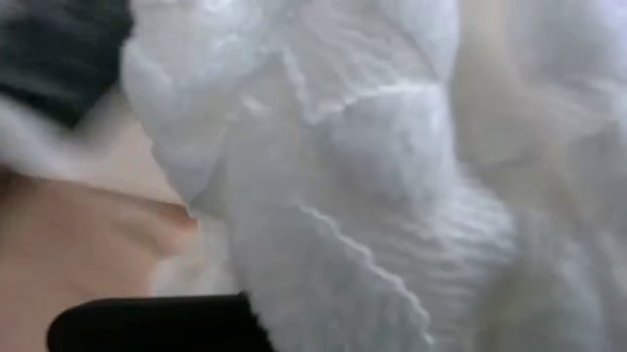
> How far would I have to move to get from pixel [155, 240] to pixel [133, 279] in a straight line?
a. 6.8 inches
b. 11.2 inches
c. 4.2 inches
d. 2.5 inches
d
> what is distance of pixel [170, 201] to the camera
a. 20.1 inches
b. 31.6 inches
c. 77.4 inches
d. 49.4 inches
a
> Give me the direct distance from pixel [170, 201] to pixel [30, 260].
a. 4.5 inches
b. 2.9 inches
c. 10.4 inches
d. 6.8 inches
c
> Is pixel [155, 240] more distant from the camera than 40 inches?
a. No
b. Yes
a
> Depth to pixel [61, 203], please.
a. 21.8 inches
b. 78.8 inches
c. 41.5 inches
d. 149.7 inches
a
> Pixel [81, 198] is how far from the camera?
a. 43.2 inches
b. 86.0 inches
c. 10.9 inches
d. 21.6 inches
d
